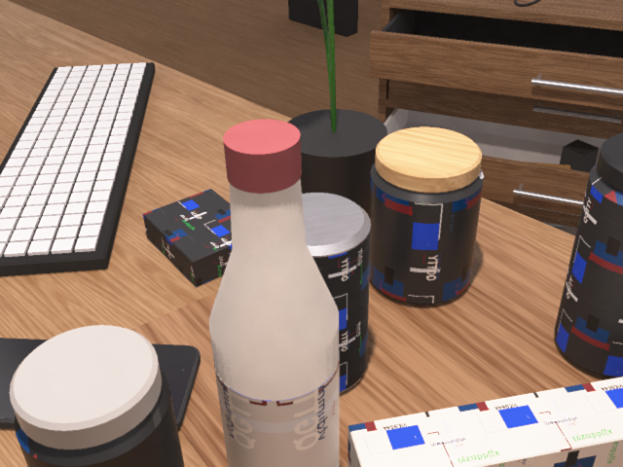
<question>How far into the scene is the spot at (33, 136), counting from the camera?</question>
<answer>30.1 in</answer>
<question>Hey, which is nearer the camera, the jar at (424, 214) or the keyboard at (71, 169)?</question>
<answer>the jar</answer>
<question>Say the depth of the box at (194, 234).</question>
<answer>23.2 in</answer>
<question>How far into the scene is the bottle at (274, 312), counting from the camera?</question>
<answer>11.9 in</answer>
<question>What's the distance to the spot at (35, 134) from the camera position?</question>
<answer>30.2 in</answer>
